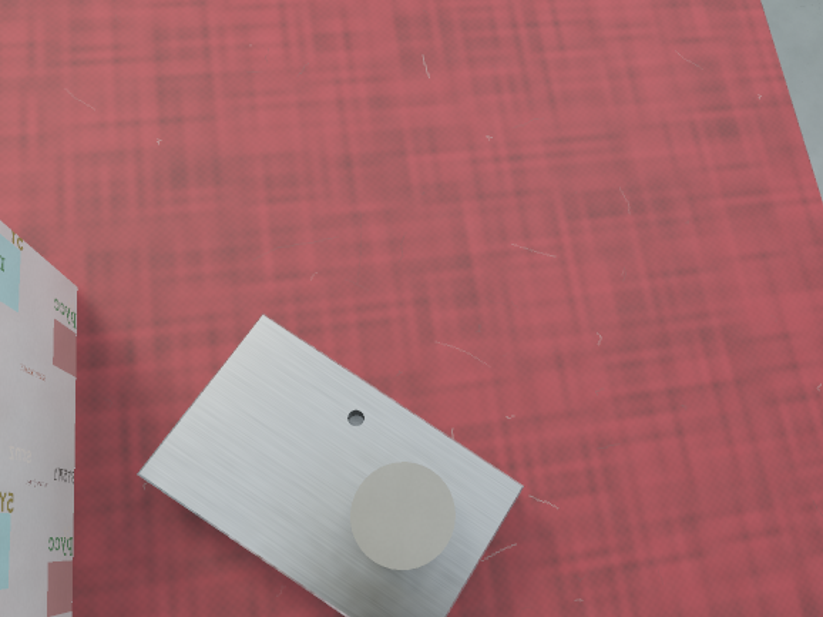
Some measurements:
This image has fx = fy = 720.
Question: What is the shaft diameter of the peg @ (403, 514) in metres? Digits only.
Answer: 0.025

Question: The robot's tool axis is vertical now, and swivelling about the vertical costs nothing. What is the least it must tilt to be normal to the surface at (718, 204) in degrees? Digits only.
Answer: 0

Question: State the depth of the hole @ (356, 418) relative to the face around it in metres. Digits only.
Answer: 0.008

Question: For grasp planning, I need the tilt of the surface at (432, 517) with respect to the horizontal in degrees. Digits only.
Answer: 0

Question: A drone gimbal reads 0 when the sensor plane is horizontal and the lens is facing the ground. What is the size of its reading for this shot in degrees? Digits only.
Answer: 18

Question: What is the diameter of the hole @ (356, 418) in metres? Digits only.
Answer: 0.004

